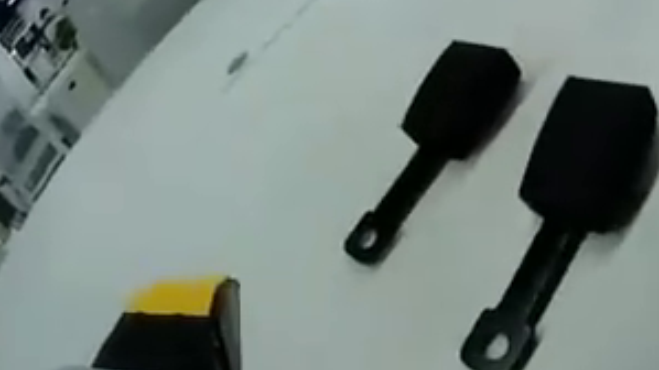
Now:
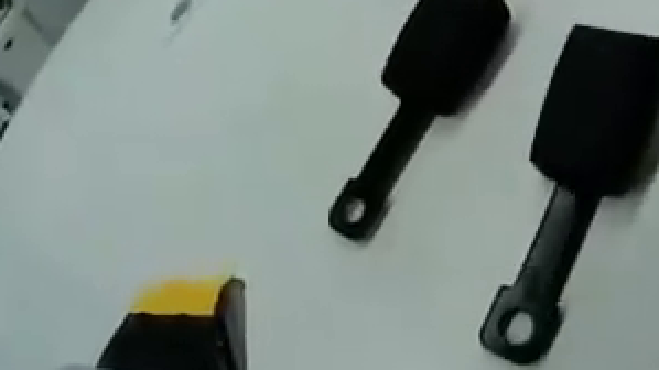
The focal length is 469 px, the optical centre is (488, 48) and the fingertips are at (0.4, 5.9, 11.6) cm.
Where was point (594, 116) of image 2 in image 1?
[577, 156]
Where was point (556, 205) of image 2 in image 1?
[542, 238]
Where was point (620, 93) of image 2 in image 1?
[606, 136]
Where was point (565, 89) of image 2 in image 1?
[555, 132]
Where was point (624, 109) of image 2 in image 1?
[609, 149]
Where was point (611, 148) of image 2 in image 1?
[596, 185]
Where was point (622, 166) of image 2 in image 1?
[606, 202]
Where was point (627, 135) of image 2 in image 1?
[611, 173]
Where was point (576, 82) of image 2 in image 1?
[566, 127]
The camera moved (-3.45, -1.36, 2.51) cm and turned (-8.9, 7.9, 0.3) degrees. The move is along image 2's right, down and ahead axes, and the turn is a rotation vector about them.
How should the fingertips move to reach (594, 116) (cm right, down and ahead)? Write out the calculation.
Match in image 1: (577, 156)
Lens distortion: small
Without the rotation = (577, 156) rotated by (8.9, -7.9, -0.3) degrees = (510, 80)
Shift in x = 510 - 594 = -84 px
Pixels from centre = 510 - 488 = 22 px
Depth = (focal length * move right - pixels from centre * move ahead) / shift = (469 * (-3.45) - 22 * 2.51) / (-84) = (-1618.05 - 55.22) / (-84) = -1673.27 / (-84) = 19.9 cm
Right of the camera = (x - centre x) * depth / focal length = (594 - 488) * 19.9 / 469 = 4.5 cm
Down from the camera = (y - centre y) * depth / focal length = (116 - 48) * 19.9 / 469 = 2.9 cm
From the fingertips = (right, down, depth) - fingertips = (4.5, 2.9, 19.9) - (0.4, 5.9, 11.6) = (4.1, -3.0, 8.3) cm
Between the fingers? no
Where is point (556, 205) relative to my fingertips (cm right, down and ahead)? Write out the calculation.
Match in image 1: (542, 238)
Lens distortion: small
Without the rotation = (542, 238) rotated by (8.9, -7.9, -0.3) degrees = (477, 157)
Shift in x = 477 - 556 = -79 px
Pixels from centre = 477 - 488 = -11 px
Depth = (focal length * move right - pixels from centre * move ahead) / shift = (469 * (-3.45) - (-11) * 2.51) / (-79) = (-1618.05 - (-27.61)) / (-79) = -1590.44 / (-79) = 20.1 cm
Right of the camera: about 3.1 cm
Down from the camera: about 7.1 cm
From the fingertips = (right, down, depth) - fingertips = (3.1, 7.1, 20.1) - (0.4, 5.9, 11.6) = (2.7, 1.2, 8.5) cm
Between the fingers? no
